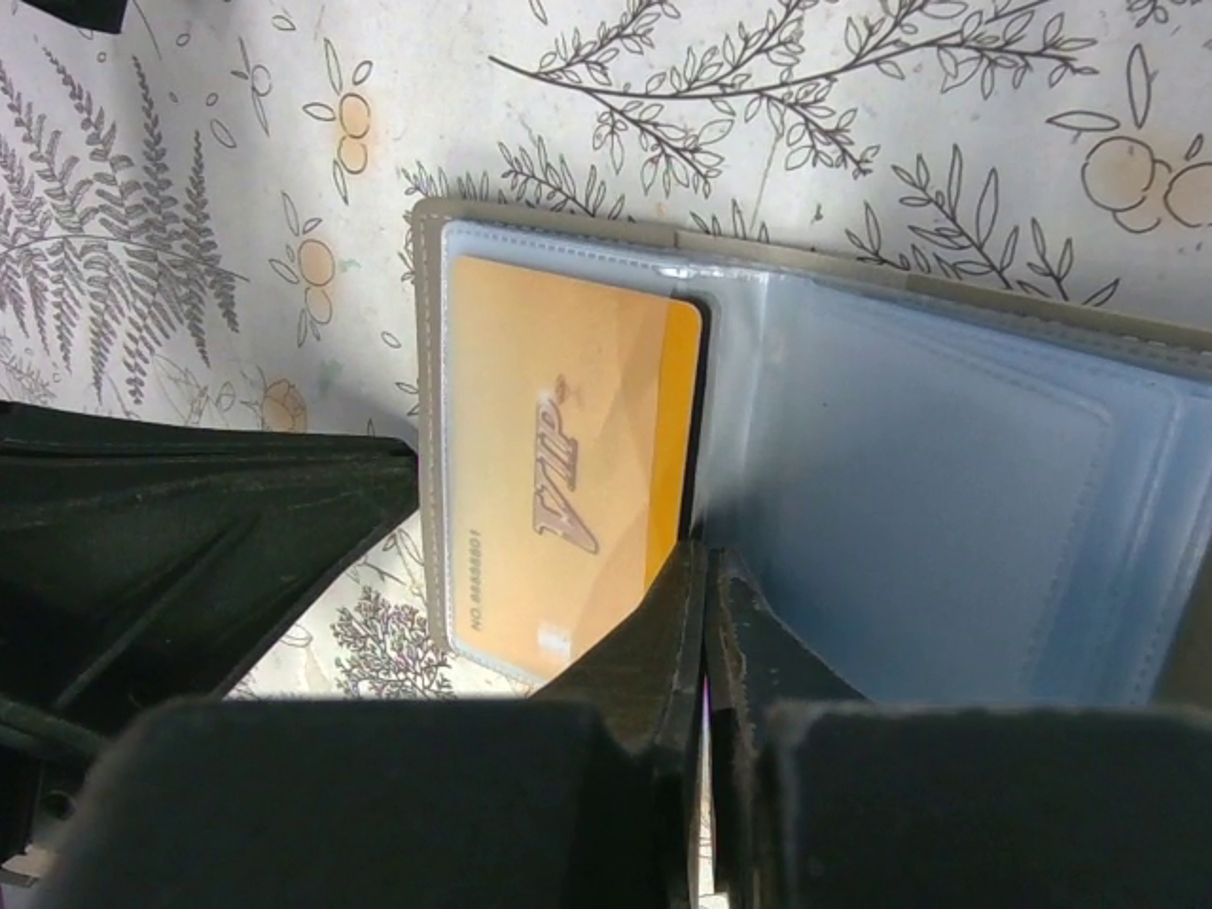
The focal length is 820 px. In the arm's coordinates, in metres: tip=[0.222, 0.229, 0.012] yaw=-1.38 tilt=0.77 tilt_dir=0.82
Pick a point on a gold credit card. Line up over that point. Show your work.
Gold credit card: at (572, 351)
Spot straight below the gripper: (727, 551)
Offset right in the picture ≈ -0.023 m
Offset up in the picture ≈ 0.038 m
Picture right, in the arm's axes = (cos(yaw), sin(yaw)) = (cos(-1.38), sin(-1.38)) = (0.190, -0.982)
Picture up, in the arm's axes = (-sin(yaw), cos(yaw)) = (0.982, 0.190)
Move = offset right × picture right + offset up × picture up = -0.023 × (0.190, -0.982) + 0.038 × (0.982, 0.190) = (0.033, 0.030) m
New position = tip + move = (0.222, 0.229) + (0.033, 0.030) = (0.255, 0.259) m
Length of the move = √(0.033² + 0.030²) = 0.045 m
Lined up before moving (within 0.02 m)? 0.045 ≥ 0.02, so no
